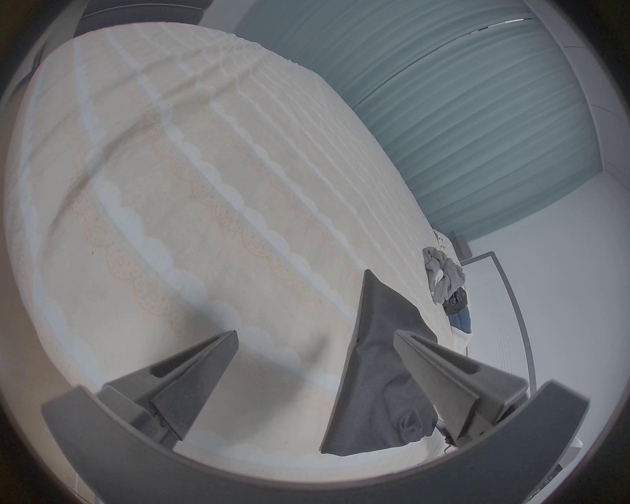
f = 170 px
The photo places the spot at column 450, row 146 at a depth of 40.5 inches.
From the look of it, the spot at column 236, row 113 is 6.8 inches from the camera.
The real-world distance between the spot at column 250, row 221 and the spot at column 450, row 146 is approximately 67.5 inches.
